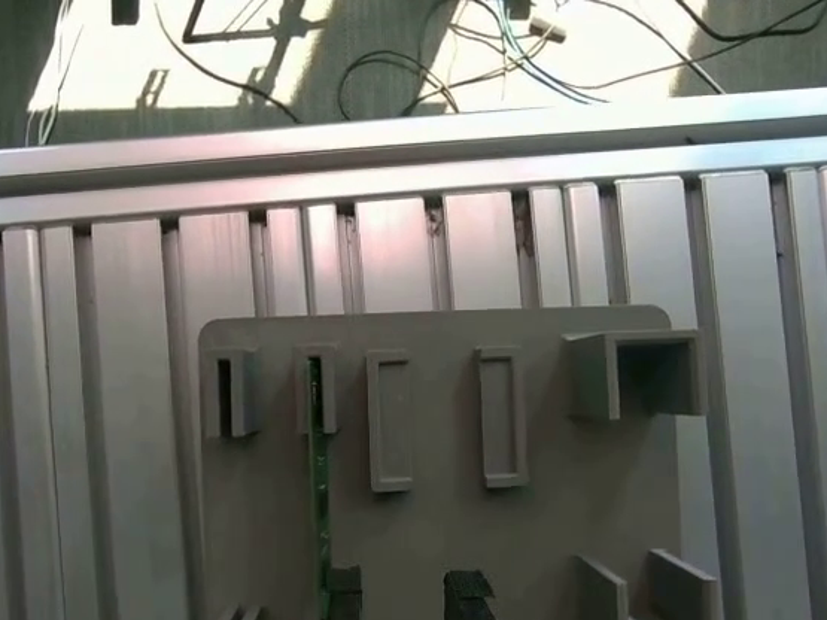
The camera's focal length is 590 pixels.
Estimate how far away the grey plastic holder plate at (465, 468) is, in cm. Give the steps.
Actual size ≈ 20.6 cm
Edge pixels: (204, 517), (677, 506)
Size in the image = √((677 − 204)² + (517 − 506)²) = 473 px
Depth = focal length × actual size / size in the image = 590 × 20.6 / 473 = 25.7 cm
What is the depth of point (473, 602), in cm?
13.1
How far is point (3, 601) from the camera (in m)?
0.26
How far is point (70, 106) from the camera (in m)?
1.12
